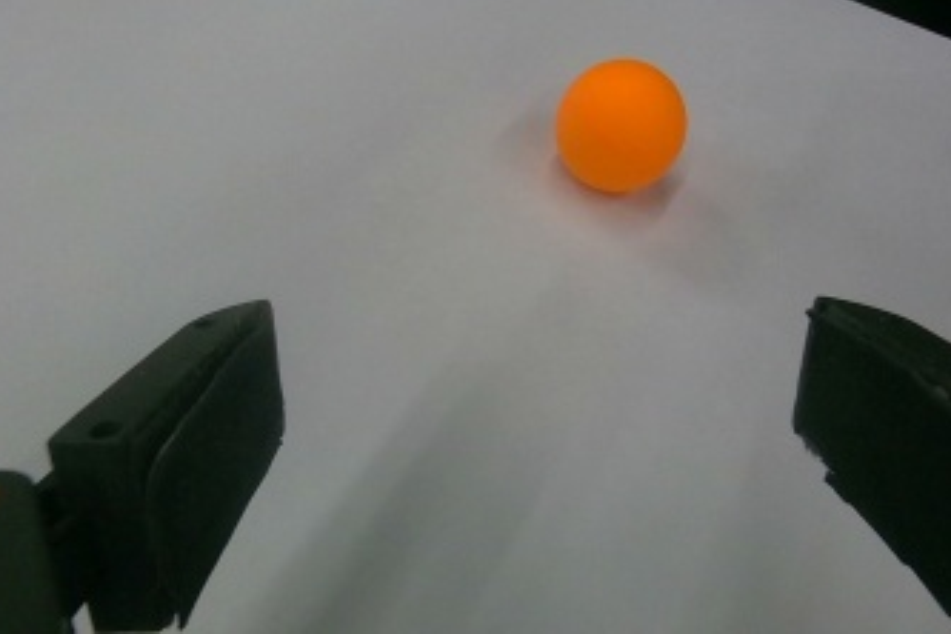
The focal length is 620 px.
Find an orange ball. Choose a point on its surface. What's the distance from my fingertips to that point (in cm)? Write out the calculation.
Where the fingertips would meet: at (530, 332), depth ~ 11.4 cm
Orange ball: at (621, 112), depth ~ 17.7 cm
Forward = object depth - fingertip depth = 17.7 - 11.4 = 6.3 cm
Right of the fingertips ~ 3.1 cm
Down from the fingertips ~ -5.9 cm
Total distance = sqrt(forward**2 + right**2 + down**2) = sqrt(6.3**2 + 3.1**2 + (-5.9)**2) = 9.2 cm
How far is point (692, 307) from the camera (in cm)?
17.9
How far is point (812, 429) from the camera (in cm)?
8.1
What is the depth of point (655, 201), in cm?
20.2
